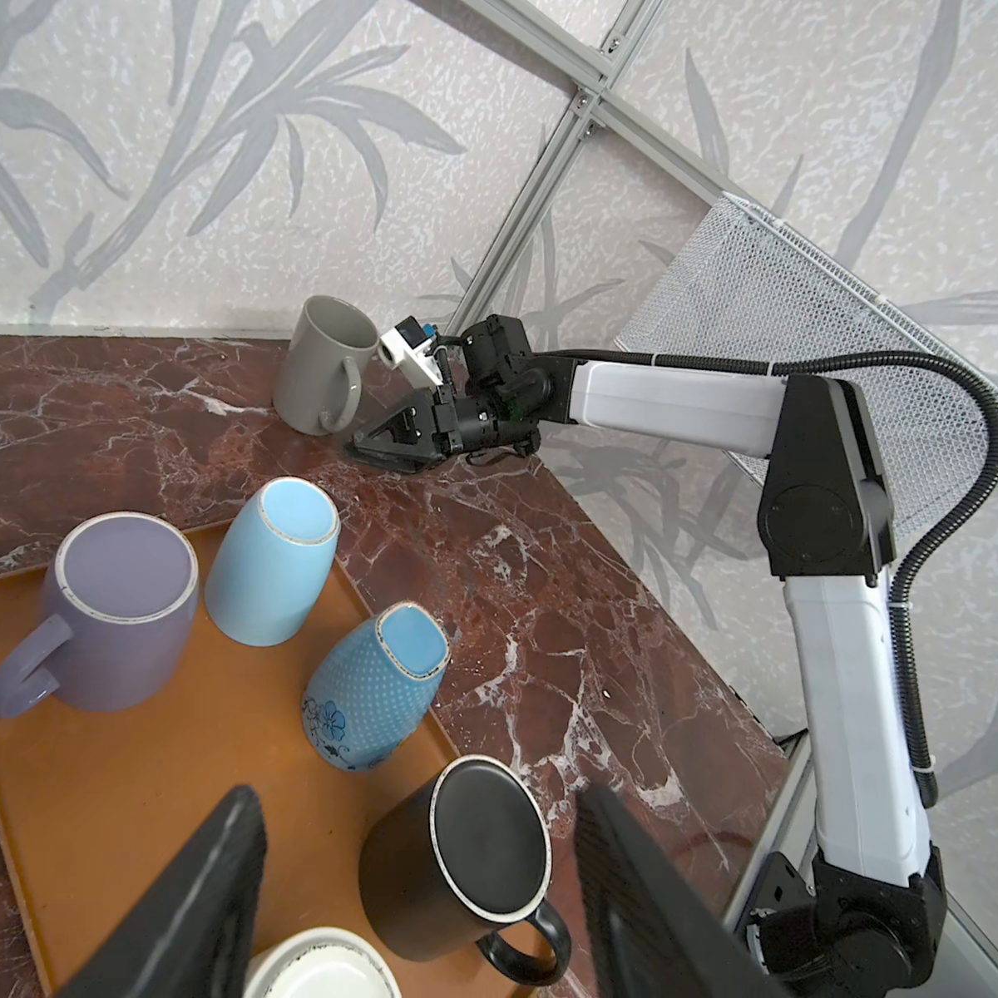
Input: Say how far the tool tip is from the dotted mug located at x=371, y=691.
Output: Roughly 10.6 inches.
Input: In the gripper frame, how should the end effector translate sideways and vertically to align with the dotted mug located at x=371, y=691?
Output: Left by 1.1 inches and down by 6.8 inches.
